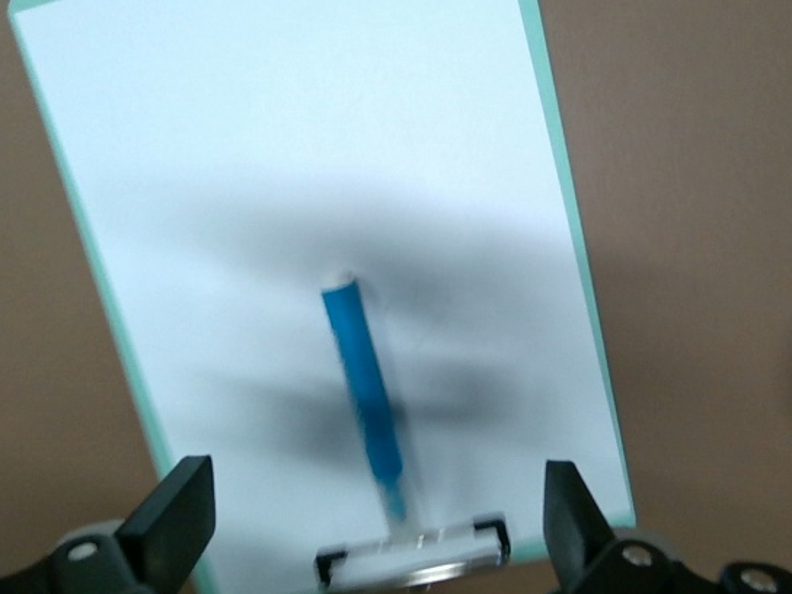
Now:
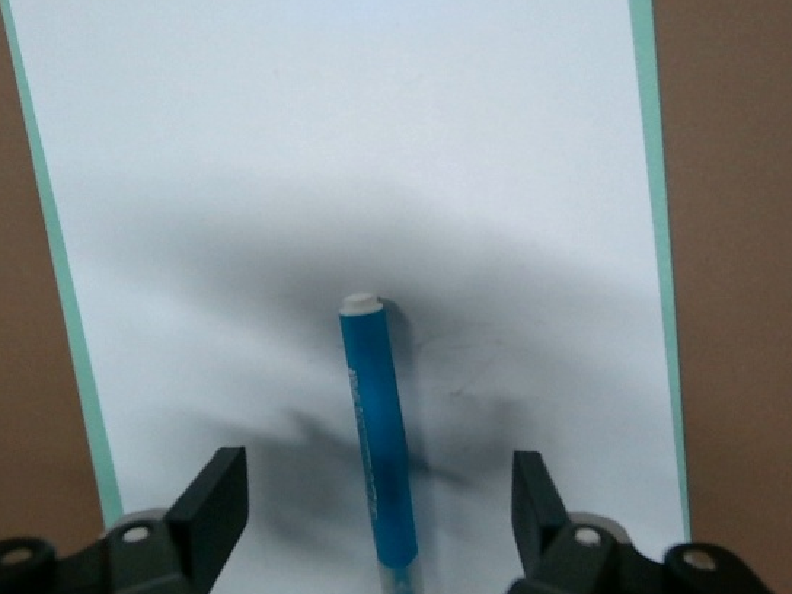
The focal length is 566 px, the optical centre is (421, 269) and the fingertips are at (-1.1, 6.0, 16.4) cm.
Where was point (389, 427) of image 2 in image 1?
[370, 378]
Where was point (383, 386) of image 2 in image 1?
[361, 345]
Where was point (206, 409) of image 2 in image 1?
[227, 366]
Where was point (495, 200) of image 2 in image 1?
[434, 186]
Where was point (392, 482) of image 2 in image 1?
[377, 420]
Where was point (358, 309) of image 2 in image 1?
[335, 284]
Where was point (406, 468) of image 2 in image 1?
[388, 407]
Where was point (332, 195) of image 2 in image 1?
[307, 192]
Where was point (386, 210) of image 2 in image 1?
[350, 201]
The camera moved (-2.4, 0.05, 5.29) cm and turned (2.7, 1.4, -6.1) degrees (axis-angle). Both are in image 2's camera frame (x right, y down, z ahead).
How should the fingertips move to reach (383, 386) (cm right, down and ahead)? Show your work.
In image 1: (361, 345)
Lens distortion: small
Corrected for the turn = (361, 345) rotated by (-2.7, -1.4, 6.1) degrees = (337, 365)
Disparity in x = 337 - 383 = -46 px
Pixels from centre = 337 - 421 = -84 px
Depth = (focal length * move right - pixels from centre * move ahead) / disparity = (566 * (-2.4) - (-84) * 5.29) / (-46) = (-1358.4 - (-444.36)) / (-46) = -914.04 / (-46) = 19.9 cm
Right of the camera = (x - centre x) * depth / focal length = (383 - 421) * 19.9 / 566 = -1.3 cm
Down from the camera = (y - centre y) * depth / focal length = (386 - 269) * 19.9 / 566 = 4.1 cm
Offset = (right, down, depth) - fingertips = (-1.3, 4.1, 19.9) - (-1.1, 6.0, 16.4) = (-0.2, -1.9, 3.5) cm
Between the fingers? no
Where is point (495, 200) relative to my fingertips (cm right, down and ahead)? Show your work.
In image 1: (434, 186)
Lens distortion: small
Corrected for the turn = (434, 186) rotated by (-2.7, -1.4, 6.1) degrees = (427, 214)
Disparity in x = 427 - 495 = -68 px
Pixels from centre = 427 - 421 = 6 px
Depth = (focal length * move right - pixels from centre * move ahead) / disparity = (566 * (-2.4) - 6 * 5.29) / (-68) = (-1358.4 - 31.74) / (-68) = -1390.14 / (-68) = 20.4 cm
Right of the camera = (x - centre x) * depth / focal length = (495 - 421) * 20.4 / 566 = 2.7 cm
Down from the camera = (y - centre y) * depth / focal length = (200 - 269) * 20.4 / 566 = -2.5 cm
Offset = (right, down, depth) - fingertips = (2.7, -2.5, 20.4) - (-1.1, 6.0, 16.4) = (3.8, -8.5, 4.0) cm
Between the fingers? no
